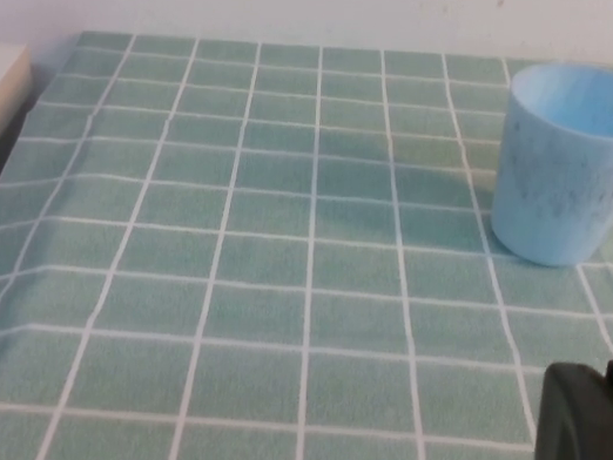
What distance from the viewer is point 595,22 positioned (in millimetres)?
562

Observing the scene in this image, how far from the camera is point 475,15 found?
1.824 feet

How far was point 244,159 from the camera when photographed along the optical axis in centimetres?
44.6

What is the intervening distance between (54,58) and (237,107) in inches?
6.93

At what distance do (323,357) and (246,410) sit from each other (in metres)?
0.045

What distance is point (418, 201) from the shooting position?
1.404 ft

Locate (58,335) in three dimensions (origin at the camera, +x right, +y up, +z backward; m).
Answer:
(-0.110, -0.047, -0.323)

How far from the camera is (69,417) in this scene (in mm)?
291

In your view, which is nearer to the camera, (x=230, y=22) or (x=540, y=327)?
(x=540, y=327)

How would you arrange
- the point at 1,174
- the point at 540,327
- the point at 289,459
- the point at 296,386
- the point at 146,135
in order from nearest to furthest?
the point at 289,459 < the point at 296,386 < the point at 540,327 < the point at 1,174 < the point at 146,135

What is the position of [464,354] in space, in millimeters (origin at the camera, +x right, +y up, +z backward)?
(75, -59, -336)

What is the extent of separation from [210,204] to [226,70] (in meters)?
0.159

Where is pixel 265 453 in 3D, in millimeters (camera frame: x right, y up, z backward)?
(-16, -90, -287)

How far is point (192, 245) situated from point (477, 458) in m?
0.178

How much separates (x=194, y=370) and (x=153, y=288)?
2.18 inches

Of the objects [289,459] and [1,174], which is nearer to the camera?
[289,459]

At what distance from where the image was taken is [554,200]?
0.361 metres

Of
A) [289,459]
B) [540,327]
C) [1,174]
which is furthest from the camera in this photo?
[1,174]

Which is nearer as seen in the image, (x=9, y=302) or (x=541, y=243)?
(x=9, y=302)

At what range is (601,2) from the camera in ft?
1.812

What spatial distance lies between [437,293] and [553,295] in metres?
0.063

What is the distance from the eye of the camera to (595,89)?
1.290ft

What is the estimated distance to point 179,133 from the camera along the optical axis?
0.461 m
